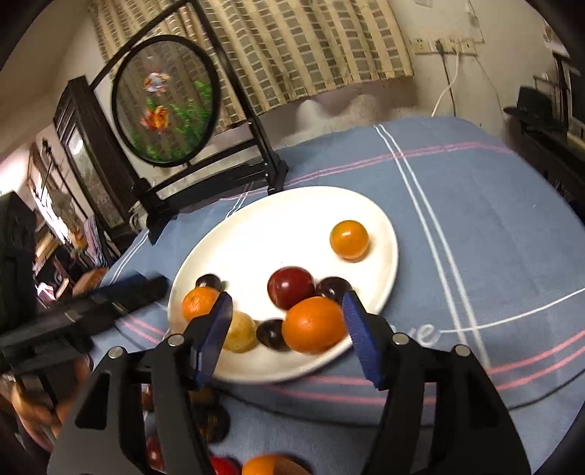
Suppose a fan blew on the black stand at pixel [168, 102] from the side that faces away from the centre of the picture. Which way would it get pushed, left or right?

Right.

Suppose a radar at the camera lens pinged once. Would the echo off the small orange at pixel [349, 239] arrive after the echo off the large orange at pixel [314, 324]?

Yes.

